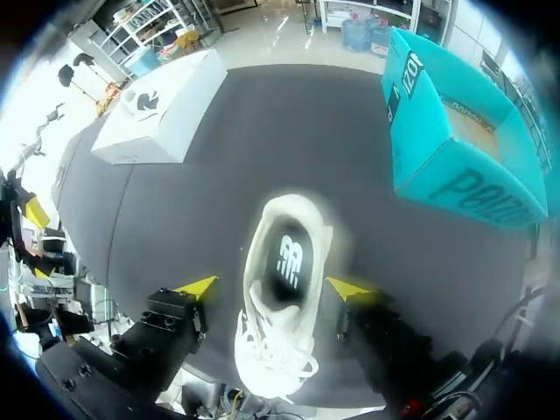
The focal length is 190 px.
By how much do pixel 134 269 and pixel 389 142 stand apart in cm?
57.0

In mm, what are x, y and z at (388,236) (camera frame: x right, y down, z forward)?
(164, 35, 228)

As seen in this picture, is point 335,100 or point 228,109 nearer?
point 335,100

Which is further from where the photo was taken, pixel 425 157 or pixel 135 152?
pixel 135 152

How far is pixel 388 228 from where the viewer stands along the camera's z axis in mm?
230

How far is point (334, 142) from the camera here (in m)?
0.28

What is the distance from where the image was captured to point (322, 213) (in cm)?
25.6

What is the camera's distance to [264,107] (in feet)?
1.06

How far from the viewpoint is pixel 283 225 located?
18.4 centimetres

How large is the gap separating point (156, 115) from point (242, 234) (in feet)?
1.47

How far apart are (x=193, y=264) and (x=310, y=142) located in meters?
0.28

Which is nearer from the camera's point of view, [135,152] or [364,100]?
[364,100]

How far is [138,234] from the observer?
0.33 meters

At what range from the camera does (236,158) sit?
307 millimetres

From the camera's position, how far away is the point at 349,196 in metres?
0.25

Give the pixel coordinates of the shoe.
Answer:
[285,263]

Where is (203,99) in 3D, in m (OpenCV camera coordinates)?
(-0.159, -0.253, 0.337)

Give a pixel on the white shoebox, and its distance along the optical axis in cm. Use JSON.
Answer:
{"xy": [162, 113], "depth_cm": 25.7}

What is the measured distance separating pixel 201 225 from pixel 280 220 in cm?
17.1
